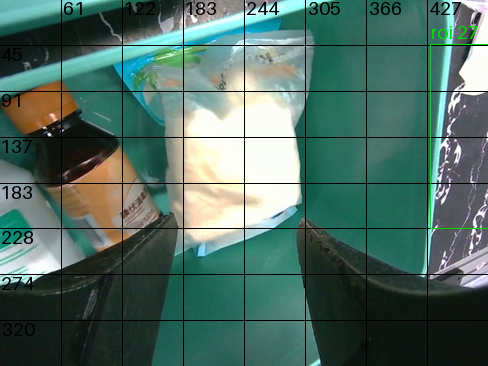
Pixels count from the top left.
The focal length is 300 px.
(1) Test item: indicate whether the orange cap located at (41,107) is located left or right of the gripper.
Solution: left
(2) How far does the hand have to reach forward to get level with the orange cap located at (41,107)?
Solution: 3.1 centimeters
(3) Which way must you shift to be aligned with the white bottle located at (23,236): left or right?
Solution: left
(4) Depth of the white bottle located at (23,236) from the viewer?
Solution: 14.2 centimeters
